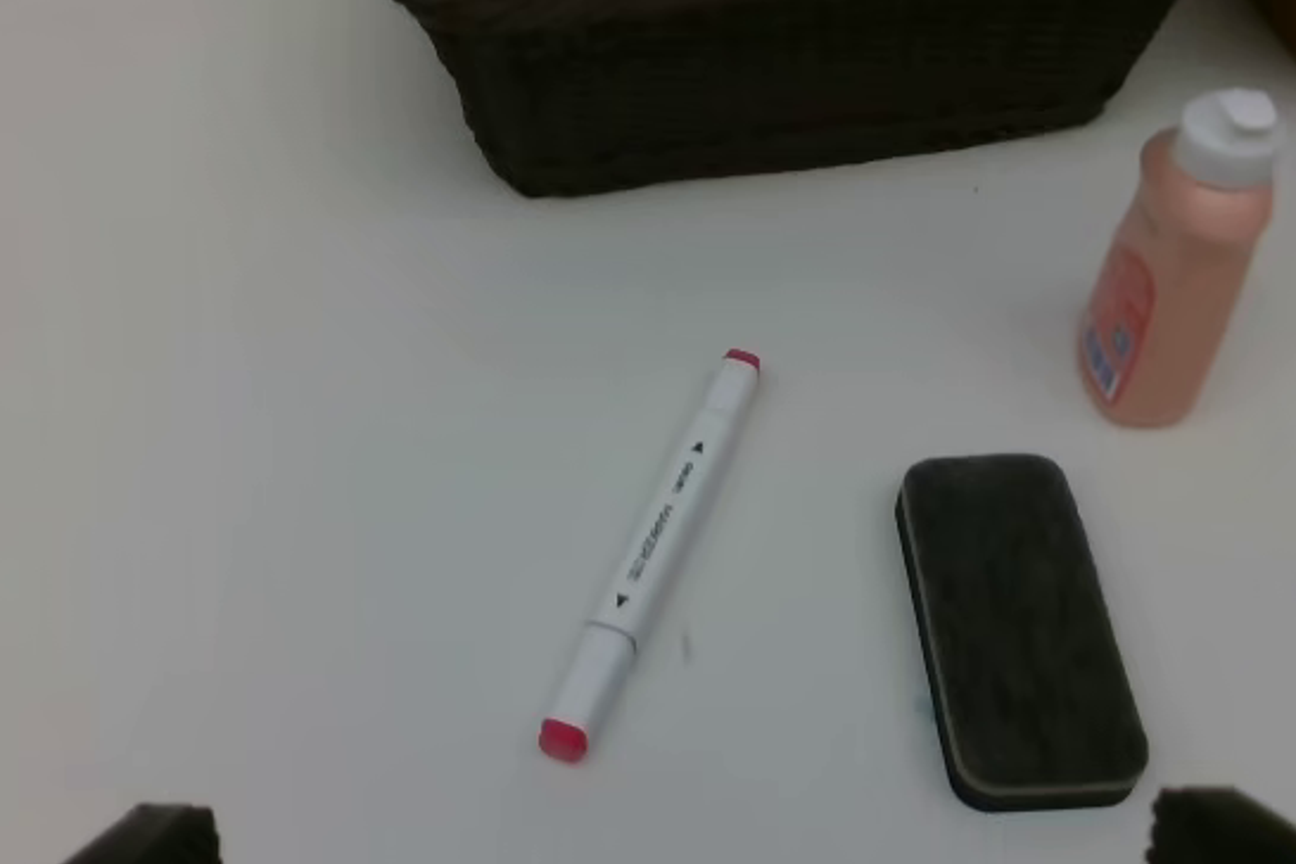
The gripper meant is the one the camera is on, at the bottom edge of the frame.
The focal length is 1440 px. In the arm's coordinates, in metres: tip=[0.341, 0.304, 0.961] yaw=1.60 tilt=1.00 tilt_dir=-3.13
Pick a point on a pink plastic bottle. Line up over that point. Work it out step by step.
Pink plastic bottle: at (1192, 224)
Going straight down, the gripper lands: below the picture
Error right in the picture ≈ 0.155 m
Error up in the picture ≈ 0.239 m
Picture right, in the arm's axes = (cos(yaw), sin(yaw)) = (cos(1.60), sin(1.60)) = (-0.029, 1.000)
Picture up, in the arm's axes = (-sin(yaw), cos(yaw)) = (-1.000, -0.029)
Move = error right × picture right + error up × picture up = 0.155 × (-0.029, 1.000) + 0.239 × (-1.000, -0.029) = (-0.243, 0.148) m
Target = tip + move = (0.341, 0.304) + (-0.243, 0.148) = (0.098, 0.452) m
Length of the move = √((-0.243)² + 0.148²) = 0.285 m
Lined up before moving (within 0.02 m)? 0.285 ≥ 0.02, so no
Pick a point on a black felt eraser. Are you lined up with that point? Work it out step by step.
Black felt eraser: at (1040, 732)
Going straight down, the gripper lands: below the picture
Error right in the picture ≈ 0.110 m
Error up in the picture ≈ 0.117 m
Picture right, in the arm's axes = (cos(yaw), sin(yaw)) = (cos(1.60), sin(1.60)) = (-0.029, 1.000)
Picture up, in the arm's axes = (-sin(yaw), cos(yaw)) = (-1.000, -0.029)
Move = error right × picture right + error up × picture up = 0.110 × (-0.029, 1.000) + 0.117 × (-1.000, -0.029) = (-0.120, 0.107) m
Target = tip + move = (0.341, 0.304) + (-0.120, 0.107) = (0.221, 0.411) m
Length of the move = √((-0.120)² + 0.107²) = 0.161 m
Lined up (within 0.02 m)? 0.161 ≥ 0.02, so no
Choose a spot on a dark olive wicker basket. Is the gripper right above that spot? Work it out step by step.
Dark olive wicker basket: at (734, 46)
Going straight down, the gripper lands: below the picture
Error right in the picture ≈ 0.036 m
Error up in the picture ≈ 0.339 m
Picture right, in the arm's axes = (cos(yaw), sin(yaw)) = (cos(1.60), sin(1.60)) = (-0.029, 1.000)
Picture up, in the arm's axes = (-sin(yaw), cos(yaw)) = (-1.000, -0.029)
Move = error right × picture right + error up × picture up = 0.036 × (-0.029, 1.000) + 0.339 × (-1.000, -0.029) = (-0.340, 0.026) m
Target = tip + move = (0.341, 0.304) + (-0.340, 0.026) = (0.001, 0.330) m
Length of the move = √((-0.340)² + 0.026²) = 0.341 m
Lined up (within 0.02 m)? 0.341 ≥ 0.02, so no
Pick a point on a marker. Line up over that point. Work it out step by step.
Marker: at (618, 627)
Going straight down, the gripper lands: below the picture
Error right in the picture ≈ -0.001 m
Error up in the picture ≈ 0.151 m
Picture right, in the arm's axes = (cos(yaw), sin(yaw)) = (cos(1.60), sin(1.60)) = (-0.029, 1.000)
Picture up, in the arm's axes = (-sin(yaw), cos(yaw)) = (-1.000, -0.029)
Move = error right × picture right + error up × picture up = -0.001 × (-0.029, 1.000) + 0.151 × (-1.000, -0.029) = (-0.151, -0.005) m
Target = tip + move = (0.341, 0.304) + (-0.151, -0.005) = (0.190, 0.299) m
Length of the move = √((-0.151)² + (-0.005)²) = 0.151 m
Lined up before moving (within 0.02 m)? 0.151 ≥ 0.02, so no
